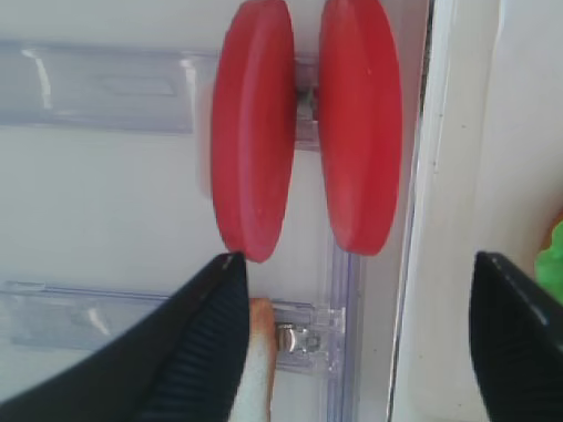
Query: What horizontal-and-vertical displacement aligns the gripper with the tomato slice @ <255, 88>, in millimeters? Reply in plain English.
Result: Along its own axes, the gripper should go toward the tomato slice @ <255, 88> by 25 mm left and 36 mm up.
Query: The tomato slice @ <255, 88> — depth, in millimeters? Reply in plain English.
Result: The tomato slice @ <255, 88> has a depth from the camera of 133 mm.
